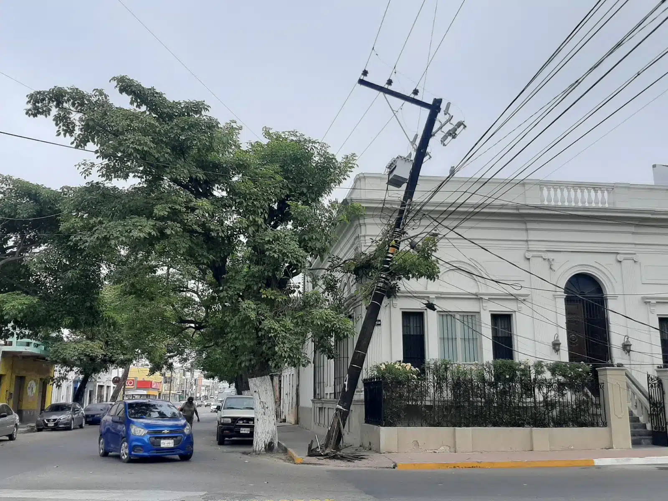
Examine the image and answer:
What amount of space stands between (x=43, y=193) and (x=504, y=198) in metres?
14.9

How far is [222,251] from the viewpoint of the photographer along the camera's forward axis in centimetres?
1598

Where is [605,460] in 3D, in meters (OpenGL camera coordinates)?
(6.27, -4.84, -14.13)

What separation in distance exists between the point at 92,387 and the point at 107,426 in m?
47.0

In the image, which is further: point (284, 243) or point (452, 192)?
point (452, 192)

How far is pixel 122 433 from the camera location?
14.5 metres

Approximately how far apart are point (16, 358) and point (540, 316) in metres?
32.3

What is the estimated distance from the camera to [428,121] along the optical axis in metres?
14.6

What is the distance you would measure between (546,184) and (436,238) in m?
4.90

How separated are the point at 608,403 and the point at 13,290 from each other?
18.9 meters

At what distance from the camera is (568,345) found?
1919cm

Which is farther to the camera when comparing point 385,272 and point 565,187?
point 565,187

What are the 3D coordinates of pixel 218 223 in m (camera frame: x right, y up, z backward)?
(-2.86, 0.67, -15.22)

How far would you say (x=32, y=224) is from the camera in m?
20.5

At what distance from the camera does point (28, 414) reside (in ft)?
129

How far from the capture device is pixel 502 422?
15953 millimetres

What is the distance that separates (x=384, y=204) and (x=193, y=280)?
23.9 feet

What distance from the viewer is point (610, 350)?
63.3 feet

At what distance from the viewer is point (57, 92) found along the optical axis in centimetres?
1473

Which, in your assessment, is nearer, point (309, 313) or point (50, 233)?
point (309, 313)

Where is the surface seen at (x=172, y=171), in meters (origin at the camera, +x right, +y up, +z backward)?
(-3.92, 1.92, -14.83)
